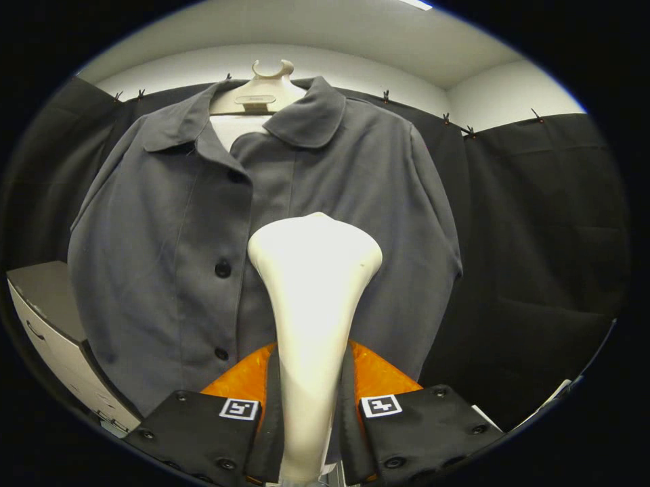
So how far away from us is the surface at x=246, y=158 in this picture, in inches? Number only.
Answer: 7.8
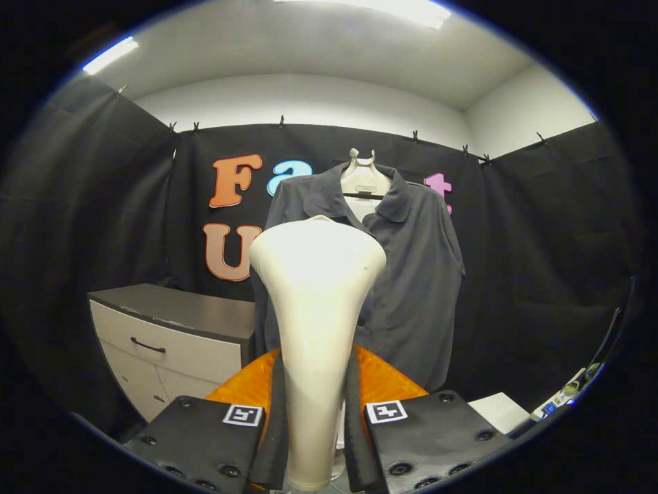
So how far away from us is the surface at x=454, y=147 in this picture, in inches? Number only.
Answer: 56.4
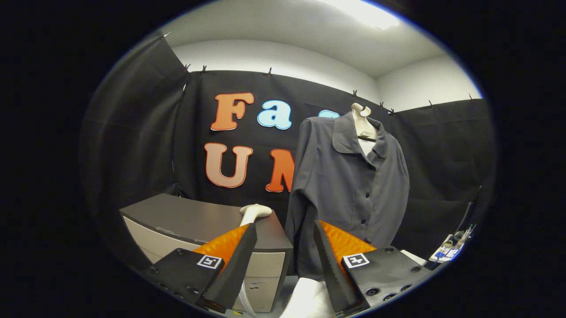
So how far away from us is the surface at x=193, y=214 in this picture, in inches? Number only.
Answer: 16.3
